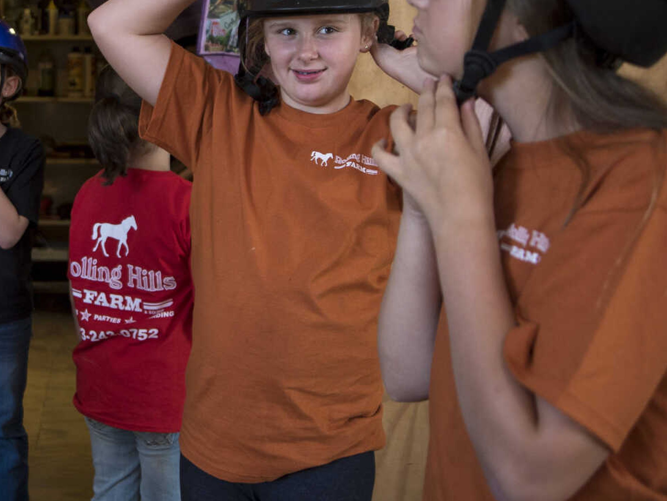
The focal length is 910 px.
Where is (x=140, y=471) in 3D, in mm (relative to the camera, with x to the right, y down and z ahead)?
(-504, 574, 2379)

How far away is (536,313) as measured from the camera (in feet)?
2.99

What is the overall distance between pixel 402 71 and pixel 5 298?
156 centimetres

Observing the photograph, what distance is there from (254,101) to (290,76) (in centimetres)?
10

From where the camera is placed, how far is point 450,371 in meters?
1.06

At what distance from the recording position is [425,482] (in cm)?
115

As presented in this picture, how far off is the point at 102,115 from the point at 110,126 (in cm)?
4

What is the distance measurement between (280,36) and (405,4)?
794 millimetres

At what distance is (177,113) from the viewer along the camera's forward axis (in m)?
1.67

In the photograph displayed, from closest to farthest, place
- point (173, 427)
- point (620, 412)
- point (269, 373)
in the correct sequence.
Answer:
point (620, 412) < point (269, 373) < point (173, 427)

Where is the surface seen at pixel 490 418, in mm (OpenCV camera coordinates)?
(148, 158, 895)

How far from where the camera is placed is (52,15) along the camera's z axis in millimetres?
6345

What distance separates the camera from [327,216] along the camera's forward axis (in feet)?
5.29

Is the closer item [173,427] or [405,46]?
[405,46]

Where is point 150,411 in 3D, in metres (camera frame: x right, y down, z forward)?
(-0.45, 0.39, 2.22)

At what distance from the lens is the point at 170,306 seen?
7.34ft

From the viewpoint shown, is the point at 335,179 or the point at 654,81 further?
the point at 654,81

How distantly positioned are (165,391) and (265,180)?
2.66ft

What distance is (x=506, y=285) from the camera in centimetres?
99

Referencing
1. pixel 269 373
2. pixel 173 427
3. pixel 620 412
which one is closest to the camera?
pixel 620 412

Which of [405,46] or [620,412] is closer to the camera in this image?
[620,412]

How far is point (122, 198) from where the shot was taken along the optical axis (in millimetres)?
2233

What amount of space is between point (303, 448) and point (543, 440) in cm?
78
